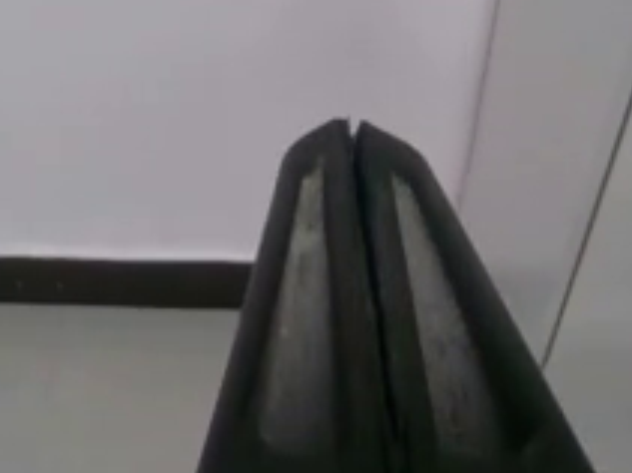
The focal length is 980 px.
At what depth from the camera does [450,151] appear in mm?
810

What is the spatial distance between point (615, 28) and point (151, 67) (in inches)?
15.51

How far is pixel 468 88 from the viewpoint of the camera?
2.516 ft

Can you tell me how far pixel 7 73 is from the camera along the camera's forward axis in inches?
29.51

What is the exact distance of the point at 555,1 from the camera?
1.833 feet

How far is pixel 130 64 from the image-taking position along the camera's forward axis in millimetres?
746

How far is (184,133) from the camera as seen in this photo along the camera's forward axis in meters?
0.796

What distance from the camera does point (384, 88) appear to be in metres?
0.767

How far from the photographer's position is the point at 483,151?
2.400 feet

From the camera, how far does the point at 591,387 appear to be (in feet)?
2.129

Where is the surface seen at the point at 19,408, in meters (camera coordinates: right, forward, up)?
(-0.266, 0.871, -0.154)

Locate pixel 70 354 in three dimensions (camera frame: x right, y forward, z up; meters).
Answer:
(-0.229, 0.903, -0.109)

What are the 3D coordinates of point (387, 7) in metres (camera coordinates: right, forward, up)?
(0.051, 0.716, 0.168)
